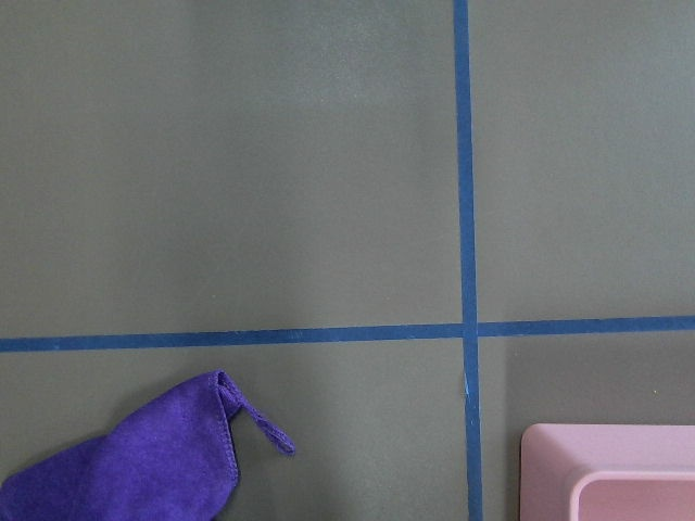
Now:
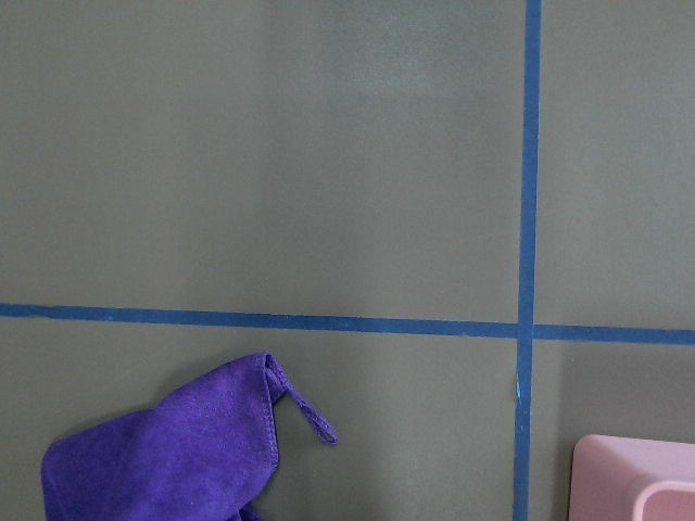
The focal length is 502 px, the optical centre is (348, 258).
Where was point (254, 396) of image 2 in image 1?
[209, 415]
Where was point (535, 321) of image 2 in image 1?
[479, 320]
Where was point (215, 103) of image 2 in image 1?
[148, 122]
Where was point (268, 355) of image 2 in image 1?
[221, 373]
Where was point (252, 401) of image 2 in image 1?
[207, 419]
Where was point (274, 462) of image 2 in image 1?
[234, 478]
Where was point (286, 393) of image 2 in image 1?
[241, 409]
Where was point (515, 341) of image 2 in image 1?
[461, 340]
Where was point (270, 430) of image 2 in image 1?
[228, 446]
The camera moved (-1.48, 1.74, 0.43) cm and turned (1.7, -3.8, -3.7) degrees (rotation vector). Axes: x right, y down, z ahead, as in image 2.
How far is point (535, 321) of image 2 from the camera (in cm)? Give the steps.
Same point in image 1: (479, 320)
Lens distortion: small
Without the rotation = (479, 320) rotated by (-1.7, 3.8, 3.7) degrees = (511, 346)
Shift in y = 346 - 321 = 25 px
Pixels from centre = 346 - 258 = 88 px
Depth = (focal length * move down - pixels from centre * move ahead) / shift = (502 * 1.74 - 88 * 0.43) / 25 = (873.48 - 37.84) / 25 = 835.64 / 25 = 33.4 cm
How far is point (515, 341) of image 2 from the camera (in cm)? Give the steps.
Same point in image 1: (461, 340)
Lens distortion: small
Without the rotation = (461, 340) rotated by (-1.7, 3.8, 3.7) degrees = (491, 365)
Shift in x = 491 - 515 = -24 px
Pixels from centre = 491 - 348 = 143 px
Depth = (focal length * move right - pixels from centre * move ahead) / shift = (502 * (-1.48) - 143 * 0.43) / (-24) = (-742.96 - 61.49) / (-24) = -804.45 / (-24) = 33.5 cm
